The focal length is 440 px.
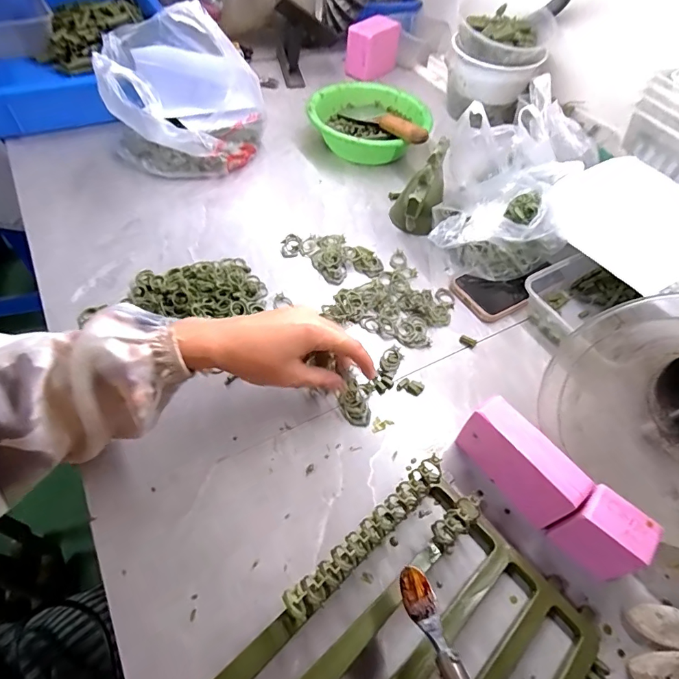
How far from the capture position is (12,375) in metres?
0.304

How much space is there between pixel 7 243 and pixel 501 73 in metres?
1.594

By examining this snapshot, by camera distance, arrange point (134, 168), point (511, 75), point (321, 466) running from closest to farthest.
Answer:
point (321, 466) < point (134, 168) < point (511, 75)

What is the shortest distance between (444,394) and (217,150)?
47.4 cm

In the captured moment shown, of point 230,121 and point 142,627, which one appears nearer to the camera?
point 142,627

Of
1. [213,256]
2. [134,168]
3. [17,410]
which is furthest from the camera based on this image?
[134,168]

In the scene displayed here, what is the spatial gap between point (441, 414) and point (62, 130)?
76.0cm

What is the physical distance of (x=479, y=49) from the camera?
735 mm

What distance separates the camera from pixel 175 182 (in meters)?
0.659

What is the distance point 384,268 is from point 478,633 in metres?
0.406

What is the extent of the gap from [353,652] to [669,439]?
14.31 inches

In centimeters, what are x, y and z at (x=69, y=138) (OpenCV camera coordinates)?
(-45.1, -33.6, 72.7)

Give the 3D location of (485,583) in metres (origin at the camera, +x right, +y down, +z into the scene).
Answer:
(0.118, 0.198, 0.353)

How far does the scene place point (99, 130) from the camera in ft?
2.417

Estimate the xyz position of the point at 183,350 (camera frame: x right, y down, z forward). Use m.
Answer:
(-0.120, 0.008, 0.336)

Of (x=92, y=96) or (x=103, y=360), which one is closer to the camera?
(x=103, y=360)

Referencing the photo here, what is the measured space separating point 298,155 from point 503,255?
1.250 ft

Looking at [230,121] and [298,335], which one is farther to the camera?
[230,121]

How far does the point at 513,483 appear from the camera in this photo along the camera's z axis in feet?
1.321

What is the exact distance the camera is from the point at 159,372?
331mm

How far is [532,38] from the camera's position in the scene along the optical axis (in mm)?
758

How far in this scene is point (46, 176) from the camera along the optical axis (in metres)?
0.647

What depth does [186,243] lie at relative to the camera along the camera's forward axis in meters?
0.581
